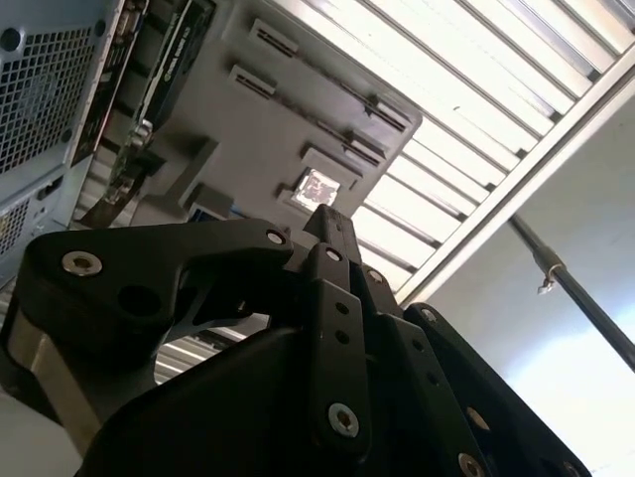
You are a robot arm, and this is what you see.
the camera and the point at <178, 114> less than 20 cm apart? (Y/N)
N
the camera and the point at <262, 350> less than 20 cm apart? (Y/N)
Y
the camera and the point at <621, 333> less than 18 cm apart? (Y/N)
N
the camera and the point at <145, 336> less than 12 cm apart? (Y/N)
Y
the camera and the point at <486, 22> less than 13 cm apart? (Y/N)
N
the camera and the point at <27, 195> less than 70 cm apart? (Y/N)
Y
